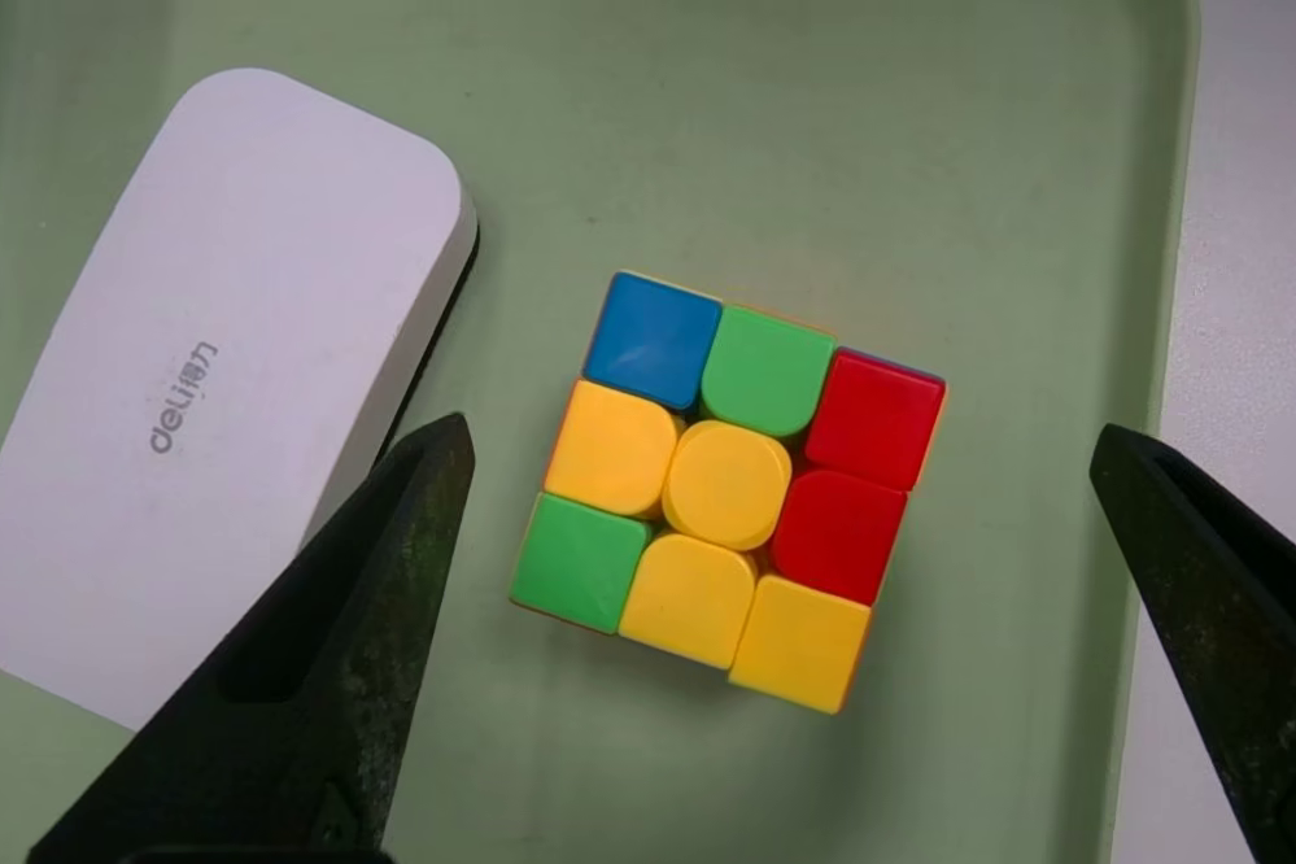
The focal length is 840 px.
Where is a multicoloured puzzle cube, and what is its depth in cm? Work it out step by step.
Location: (728, 488)
Endpoints: (672, 653), (783, 319)
Size in the image = √((783 − 672)² + (653 − 319)²) = 352 px
True size ≈ 5.4 cm
Depth = focal length × true size ÷ size in the image = 840 × 5.4 ÷ 352 = 12.9 cm
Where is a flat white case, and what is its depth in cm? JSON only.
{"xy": [206, 388], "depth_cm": 15.6}
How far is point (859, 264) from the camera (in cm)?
18.5
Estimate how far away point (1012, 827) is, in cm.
18.3
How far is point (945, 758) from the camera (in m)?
0.184
